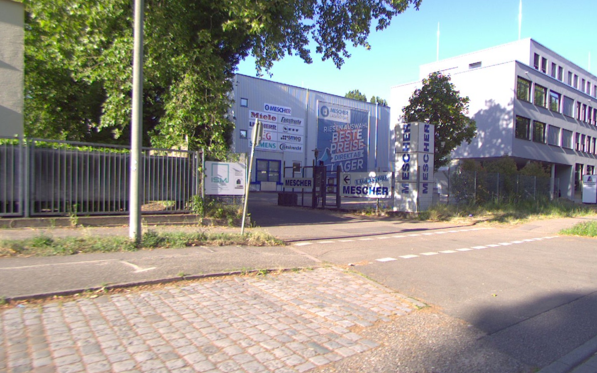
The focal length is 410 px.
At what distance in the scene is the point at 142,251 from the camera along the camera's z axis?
24.7 ft

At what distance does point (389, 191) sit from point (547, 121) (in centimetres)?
2736

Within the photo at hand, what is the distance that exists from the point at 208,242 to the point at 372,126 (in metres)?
49.5

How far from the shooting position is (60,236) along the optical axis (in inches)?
333

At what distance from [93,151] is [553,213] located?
1979 cm

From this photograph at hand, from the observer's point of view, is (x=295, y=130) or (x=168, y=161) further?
(x=295, y=130)

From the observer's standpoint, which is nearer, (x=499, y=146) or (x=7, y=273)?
(x=7, y=273)

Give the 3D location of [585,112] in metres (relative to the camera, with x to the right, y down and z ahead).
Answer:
(31.83, -7.91, 43.54)

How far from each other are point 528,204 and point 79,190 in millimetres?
23738

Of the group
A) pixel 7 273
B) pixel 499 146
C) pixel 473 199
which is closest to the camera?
pixel 7 273

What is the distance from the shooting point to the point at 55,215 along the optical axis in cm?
1070

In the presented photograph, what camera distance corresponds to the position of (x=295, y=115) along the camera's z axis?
48502 millimetres

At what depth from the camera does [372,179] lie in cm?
2100

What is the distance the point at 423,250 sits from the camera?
9224mm

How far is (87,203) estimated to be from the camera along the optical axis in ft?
38.8

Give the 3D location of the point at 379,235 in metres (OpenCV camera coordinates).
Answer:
(2.39, 1.38, 11.88)

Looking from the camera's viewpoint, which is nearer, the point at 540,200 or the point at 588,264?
the point at 588,264

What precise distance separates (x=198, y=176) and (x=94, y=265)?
678 centimetres

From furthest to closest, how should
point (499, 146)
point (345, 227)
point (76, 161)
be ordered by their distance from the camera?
point (499, 146), point (345, 227), point (76, 161)

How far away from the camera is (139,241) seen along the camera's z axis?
27.0 feet

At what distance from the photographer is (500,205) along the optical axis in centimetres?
2215

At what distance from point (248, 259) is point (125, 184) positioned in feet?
20.3

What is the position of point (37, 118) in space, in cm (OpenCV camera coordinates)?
(-1737, -436, 2927)
